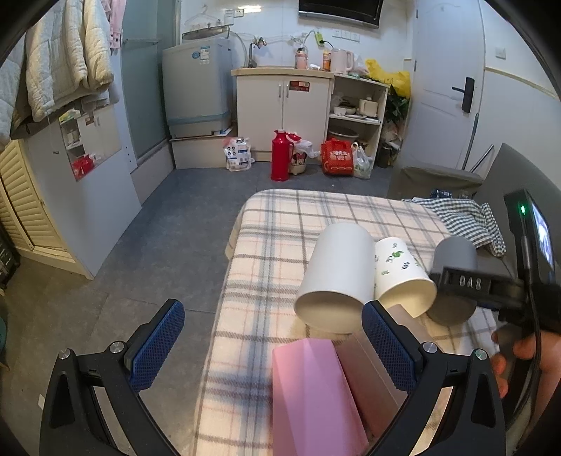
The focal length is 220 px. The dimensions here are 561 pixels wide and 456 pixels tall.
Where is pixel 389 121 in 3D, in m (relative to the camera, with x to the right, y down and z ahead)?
(1.095, -1.108, 1.579)

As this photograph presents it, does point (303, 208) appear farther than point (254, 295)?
Yes

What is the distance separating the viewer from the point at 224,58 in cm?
119.5

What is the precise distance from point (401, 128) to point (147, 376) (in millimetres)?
2303

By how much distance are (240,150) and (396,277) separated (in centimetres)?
157.9

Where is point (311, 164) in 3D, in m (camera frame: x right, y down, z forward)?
(0.326, -0.635, 1.718)

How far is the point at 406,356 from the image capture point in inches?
2.39

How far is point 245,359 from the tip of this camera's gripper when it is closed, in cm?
9.3

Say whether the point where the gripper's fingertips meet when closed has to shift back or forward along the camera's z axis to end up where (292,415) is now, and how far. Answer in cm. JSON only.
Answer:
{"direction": "back", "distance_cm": 2.8}

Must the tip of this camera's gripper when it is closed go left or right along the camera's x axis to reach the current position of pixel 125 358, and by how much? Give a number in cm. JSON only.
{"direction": "left", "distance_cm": 5.4}

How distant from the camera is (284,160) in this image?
140.1 centimetres

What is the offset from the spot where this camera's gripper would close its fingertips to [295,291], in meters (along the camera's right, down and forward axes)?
(0.025, 0.023, 0.107)

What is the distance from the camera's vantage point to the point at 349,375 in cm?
12.8

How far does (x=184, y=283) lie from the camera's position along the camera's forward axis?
84.6cm

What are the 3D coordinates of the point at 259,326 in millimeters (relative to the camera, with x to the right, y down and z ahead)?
(-14, 87, 204)

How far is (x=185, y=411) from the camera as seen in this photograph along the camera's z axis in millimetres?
466

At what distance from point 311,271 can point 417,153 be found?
1.90 metres

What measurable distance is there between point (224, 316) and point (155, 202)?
1.37 m

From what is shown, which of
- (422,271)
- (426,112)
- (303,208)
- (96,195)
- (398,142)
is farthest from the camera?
(398,142)

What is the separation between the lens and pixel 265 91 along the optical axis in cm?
134.0

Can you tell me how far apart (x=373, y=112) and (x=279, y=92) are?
32.92 inches

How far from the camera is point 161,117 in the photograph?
4.454 feet

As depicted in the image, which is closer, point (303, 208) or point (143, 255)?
point (303, 208)

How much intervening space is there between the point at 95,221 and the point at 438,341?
1294mm

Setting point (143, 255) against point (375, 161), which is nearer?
point (143, 255)

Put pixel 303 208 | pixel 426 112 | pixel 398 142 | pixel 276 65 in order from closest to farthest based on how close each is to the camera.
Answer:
pixel 303 208 → pixel 426 112 → pixel 276 65 → pixel 398 142

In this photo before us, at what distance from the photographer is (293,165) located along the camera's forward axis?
59.02 inches
